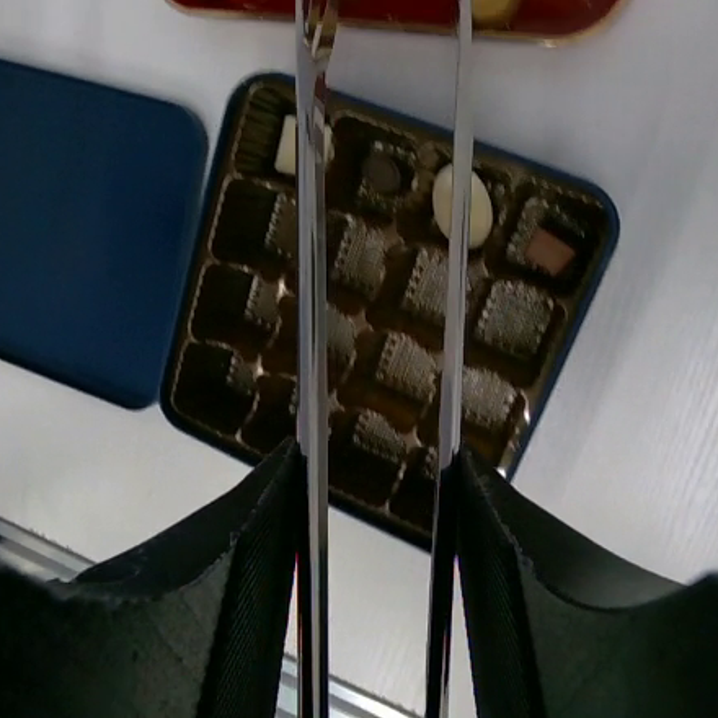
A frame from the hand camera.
Which side of the frame should the arm head for if it wants to avoid the red tray at [555, 12]: right or left?
=> Left.
If the blue lid at [69, 178] must leave the photo by the nearest side, which way does it travel, right or left?
=> Left.
Would pulling the red tray at [555, 12] to the right bring it closer to the centre of the photo?
=> No.
